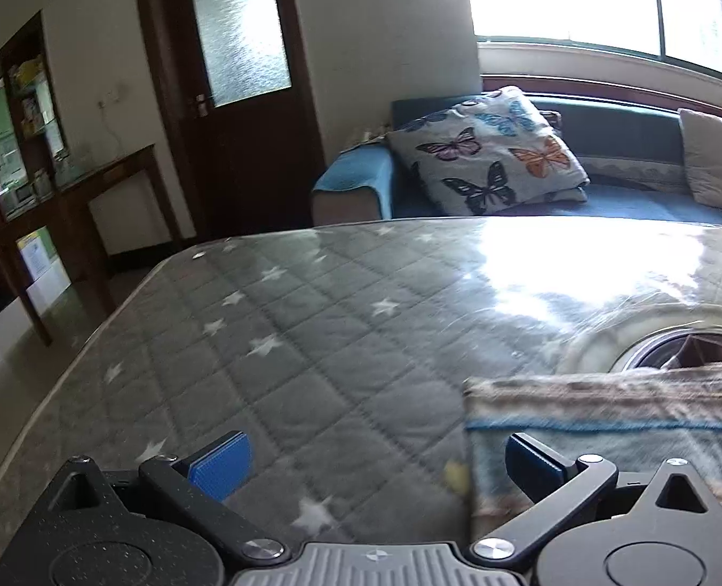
Question: What's the z-distance of the spot at (x=132, y=386) from the camera? Roughly is fine.
Answer: Approximately 1 foot

Question: Is distance camera to the spot at (x=499, y=127) smaller than 2 feet?
Answer: No

Question: What's the z-distance of the spot at (x=49, y=344) from the camera? Roughly is fine.
Answer: Approximately 6 feet

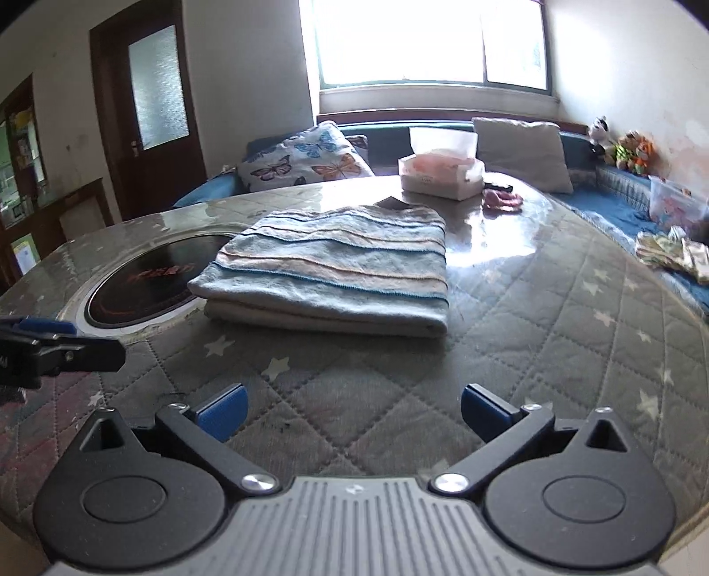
Question: What's the z-distance of the spot at (x=212, y=161) from the camera? Roughly is fine.
Answer: Approximately 6 feet

Question: Is distance camera to the spot at (x=620, y=385) smaller than 0.3 feet?
Answer: No

Question: What's the z-distance of the spot at (x=189, y=158) from the camera? Roughly is fine.
Answer: Approximately 6 feet

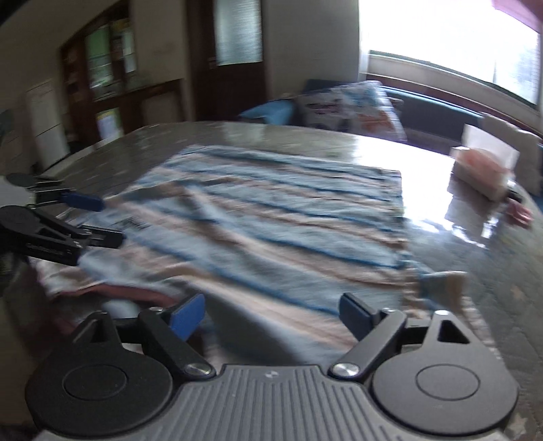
Question: What's the z-distance of the spot at (x=174, y=114) from the camera? Roughly is fine.
Answer: Approximately 8 feet

Question: Is distance camera to the spot at (x=198, y=102) smaller than 6 feet?
Answer: No

Question: What's the z-distance of the spot at (x=361, y=90) from the camera? Roughly is fine.
Answer: Approximately 5 feet

